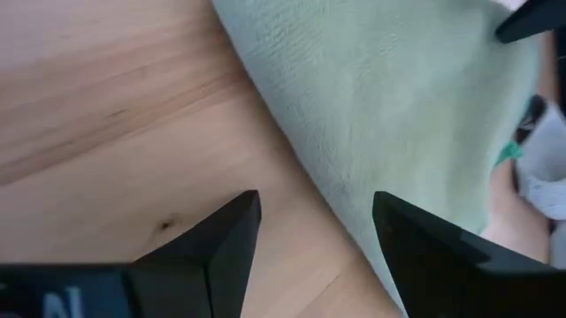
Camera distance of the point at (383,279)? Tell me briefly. It's about 0.084m away.
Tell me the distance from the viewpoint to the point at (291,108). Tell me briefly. About 0.106m from the camera.
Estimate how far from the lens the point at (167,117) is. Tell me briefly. 0.081m, roughly.
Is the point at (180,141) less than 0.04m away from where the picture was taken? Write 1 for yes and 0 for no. 0
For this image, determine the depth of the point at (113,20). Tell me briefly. I'd estimate 0.072m.
